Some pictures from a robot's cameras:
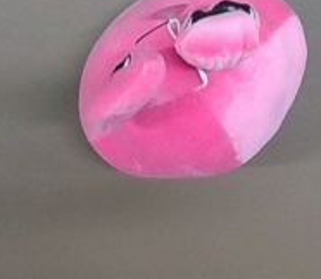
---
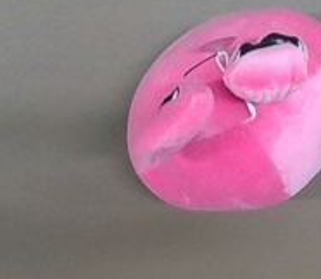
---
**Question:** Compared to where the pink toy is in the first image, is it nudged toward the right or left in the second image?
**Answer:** Right

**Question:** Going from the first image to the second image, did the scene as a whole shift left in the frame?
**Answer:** No

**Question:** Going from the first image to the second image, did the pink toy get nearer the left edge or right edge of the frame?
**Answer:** Right edge

